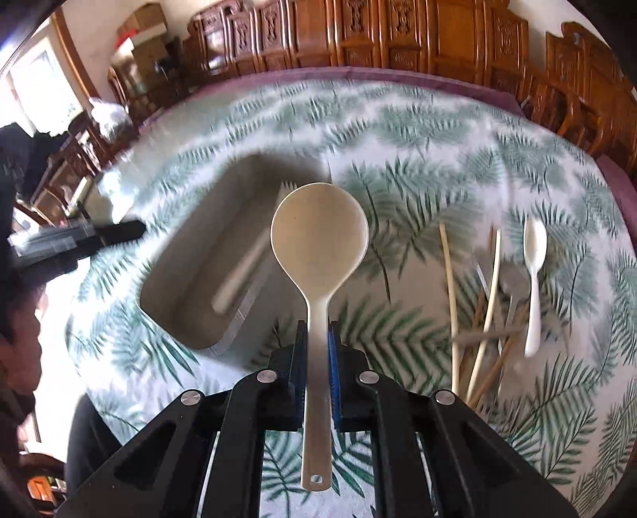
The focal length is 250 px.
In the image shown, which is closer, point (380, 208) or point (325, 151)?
point (380, 208)

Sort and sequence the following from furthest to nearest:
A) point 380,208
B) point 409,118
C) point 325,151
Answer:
1. point 409,118
2. point 325,151
3. point 380,208

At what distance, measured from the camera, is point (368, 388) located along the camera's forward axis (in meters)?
0.07

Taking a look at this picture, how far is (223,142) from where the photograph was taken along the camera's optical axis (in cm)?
39.8

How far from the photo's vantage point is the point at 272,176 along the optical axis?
0.27 meters

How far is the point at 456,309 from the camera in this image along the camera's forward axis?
0.18 metres

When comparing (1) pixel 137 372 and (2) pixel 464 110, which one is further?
(2) pixel 464 110

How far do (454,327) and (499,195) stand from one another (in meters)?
0.19

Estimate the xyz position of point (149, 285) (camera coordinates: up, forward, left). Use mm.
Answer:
(-16, 192, 158)

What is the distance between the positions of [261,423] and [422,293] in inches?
6.77

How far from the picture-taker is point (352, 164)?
0.29 metres

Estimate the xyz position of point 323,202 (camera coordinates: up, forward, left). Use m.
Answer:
(0.038, 0.138, -0.004)

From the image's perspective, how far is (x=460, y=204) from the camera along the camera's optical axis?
23.5cm

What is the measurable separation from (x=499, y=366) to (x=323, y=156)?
1.041 feet

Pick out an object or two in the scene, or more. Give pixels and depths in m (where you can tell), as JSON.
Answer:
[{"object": "broad cream serving spoon", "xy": [318, 238], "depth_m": 0.136}, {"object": "small white spoon", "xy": [533, 279]}]

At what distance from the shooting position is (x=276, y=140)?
0.36m

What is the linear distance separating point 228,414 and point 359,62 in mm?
1333

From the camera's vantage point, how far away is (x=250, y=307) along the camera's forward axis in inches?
6.19
